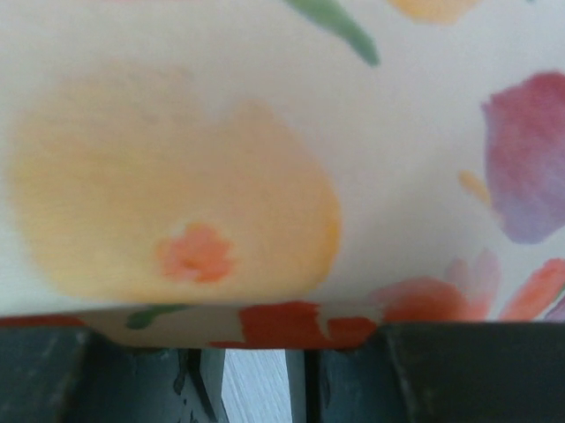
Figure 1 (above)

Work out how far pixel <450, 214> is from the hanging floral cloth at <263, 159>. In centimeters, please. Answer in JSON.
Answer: {"answer_cm": 3.2}
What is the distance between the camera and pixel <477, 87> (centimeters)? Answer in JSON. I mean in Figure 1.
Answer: {"answer_cm": 5.8}
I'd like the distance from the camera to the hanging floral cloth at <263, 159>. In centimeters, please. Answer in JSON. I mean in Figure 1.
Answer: {"answer_cm": 5.5}
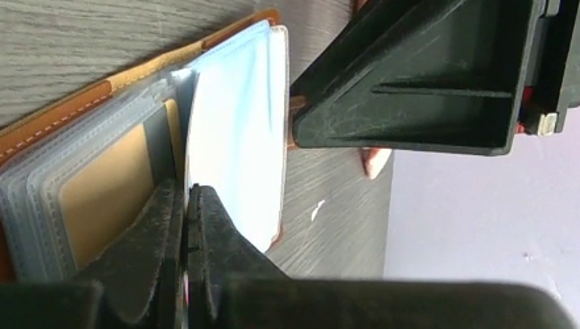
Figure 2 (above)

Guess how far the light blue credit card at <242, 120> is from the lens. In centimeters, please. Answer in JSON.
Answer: {"answer_cm": 19.2}
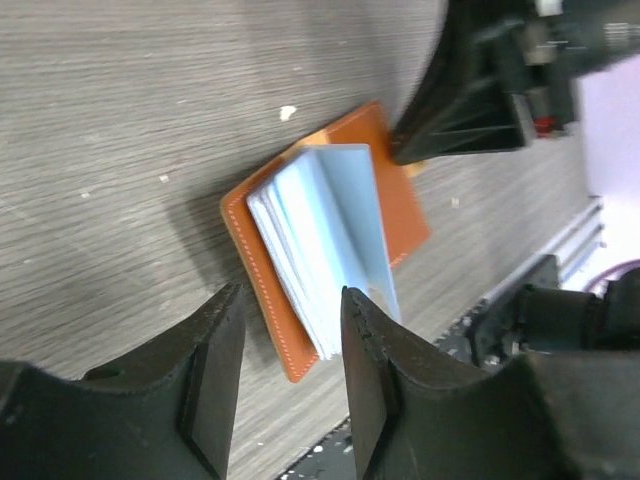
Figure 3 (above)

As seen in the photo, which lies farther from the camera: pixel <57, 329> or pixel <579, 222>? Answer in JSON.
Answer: {"answer": "pixel <579, 222>"}
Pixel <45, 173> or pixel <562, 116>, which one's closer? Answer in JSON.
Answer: {"answer": "pixel <45, 173>"}
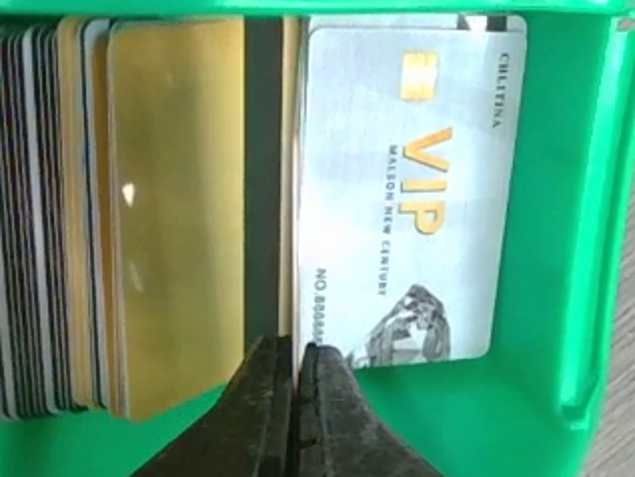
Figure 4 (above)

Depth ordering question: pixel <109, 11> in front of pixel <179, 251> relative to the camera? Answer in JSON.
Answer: {"answer": true}
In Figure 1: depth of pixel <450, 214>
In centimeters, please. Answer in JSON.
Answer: {"answer_cm": 6.3}
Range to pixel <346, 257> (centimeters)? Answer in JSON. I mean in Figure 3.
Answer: {"answer_cm": 23.4}
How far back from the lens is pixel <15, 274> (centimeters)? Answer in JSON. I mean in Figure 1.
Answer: {"answer_cm": 5.2}
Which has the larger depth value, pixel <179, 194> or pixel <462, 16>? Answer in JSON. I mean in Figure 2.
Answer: {"answer": "pixel <462, 16>"}
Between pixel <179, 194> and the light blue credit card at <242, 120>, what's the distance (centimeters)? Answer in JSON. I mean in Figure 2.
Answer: {"answer_cm": 6.3}
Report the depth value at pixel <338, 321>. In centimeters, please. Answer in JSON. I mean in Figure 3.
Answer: {"answer_cm": 23.4}
